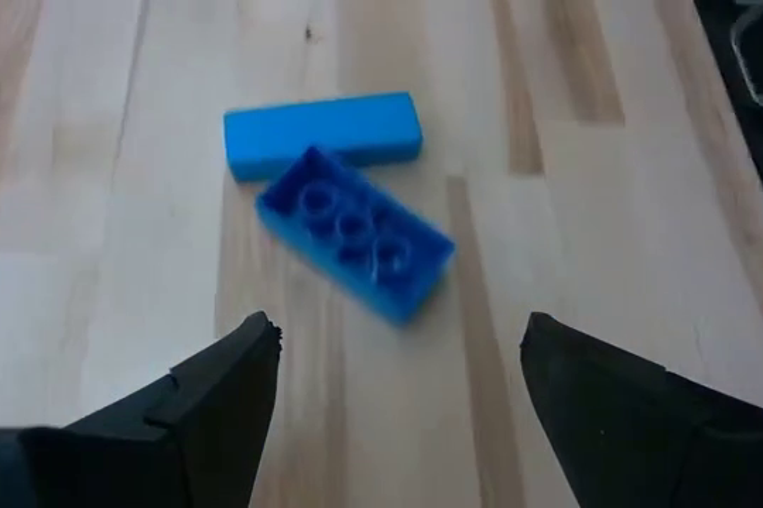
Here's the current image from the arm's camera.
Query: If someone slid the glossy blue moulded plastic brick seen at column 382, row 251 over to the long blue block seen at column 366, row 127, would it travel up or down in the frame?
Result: up
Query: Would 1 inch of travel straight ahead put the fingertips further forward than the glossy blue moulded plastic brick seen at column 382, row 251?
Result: no
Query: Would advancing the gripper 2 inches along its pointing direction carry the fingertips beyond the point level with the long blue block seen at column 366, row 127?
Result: no
